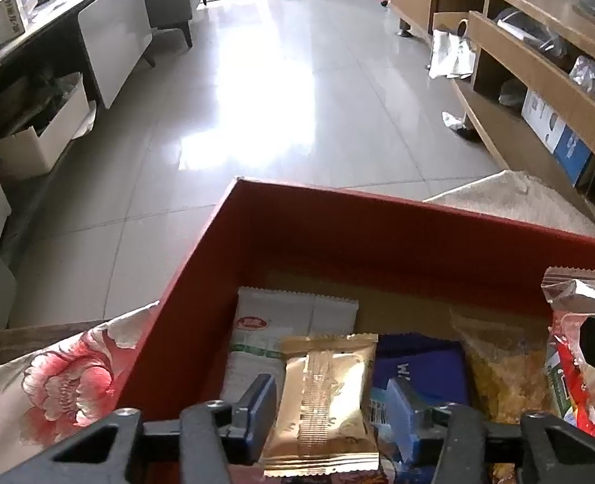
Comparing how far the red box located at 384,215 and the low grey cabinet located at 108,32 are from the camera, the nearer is the red box.
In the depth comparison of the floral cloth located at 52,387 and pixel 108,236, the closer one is the floral cloth located at 52,387.
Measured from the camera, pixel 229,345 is 22.5 cm away.
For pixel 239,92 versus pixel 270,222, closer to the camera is pixel 270,222.
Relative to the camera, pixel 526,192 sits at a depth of 31.3 cm.
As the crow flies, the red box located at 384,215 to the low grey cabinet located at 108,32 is 103.9 cm.
